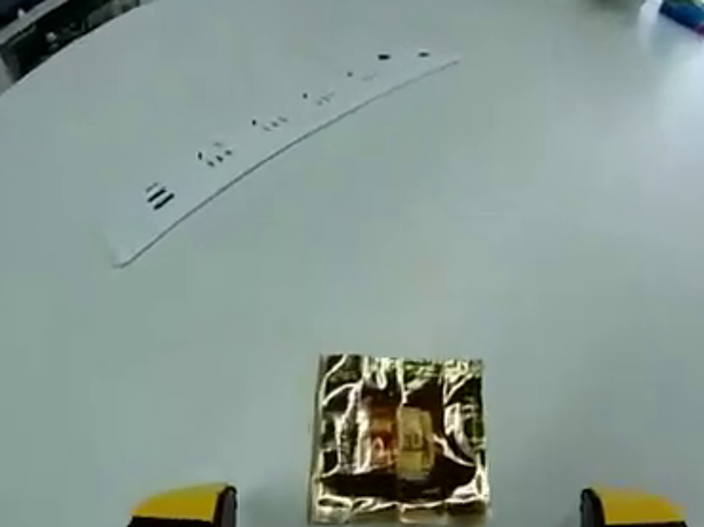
Between the long white power strip at x=149, y=206 and the crinkled square gold foil packet at x=398, y=430, the one more in the foreground is the crinkled square gold foil packet.
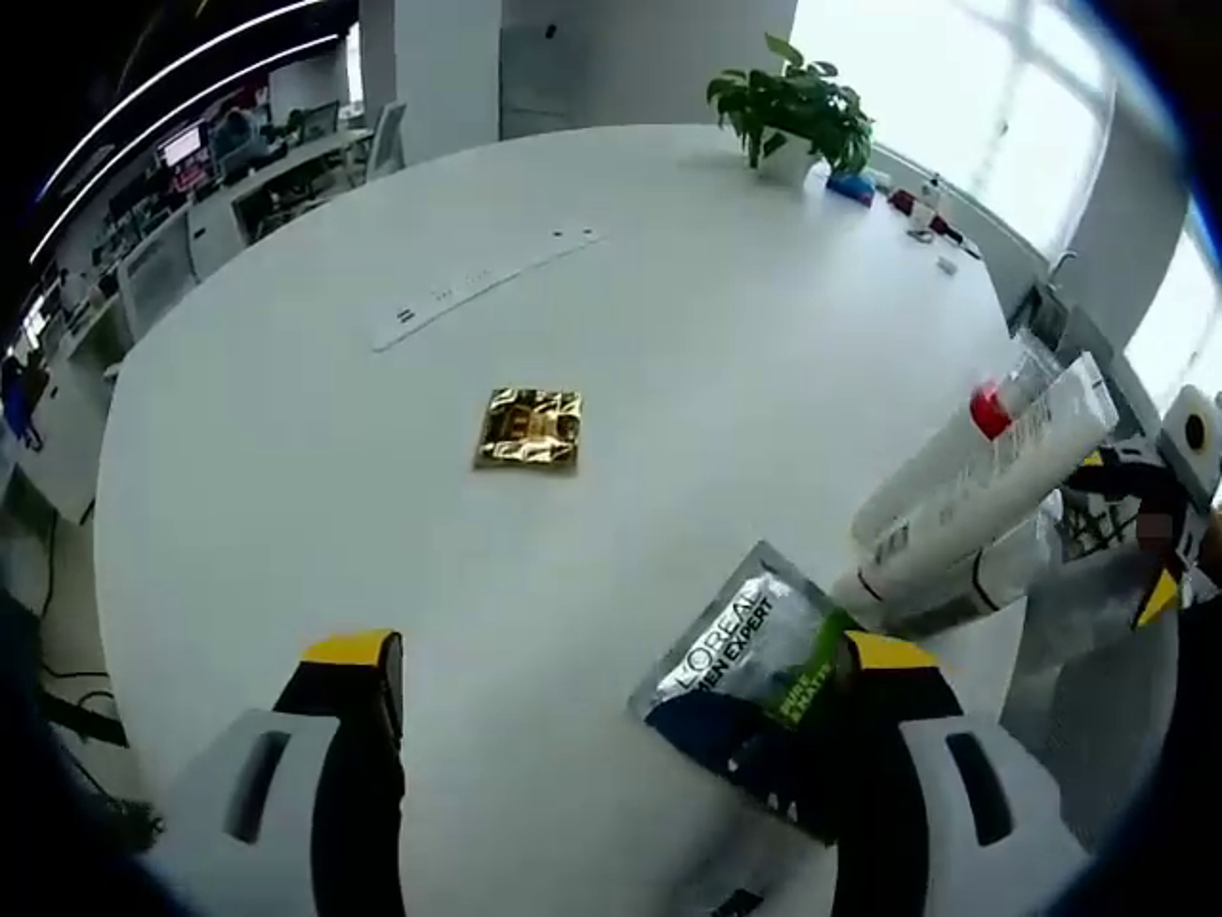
Between the long white power strip at x=396, y=319 and the crinkled square gold foil packet at x=531, y=425, the one more in the foreground is the crinkled square gold foil packet.
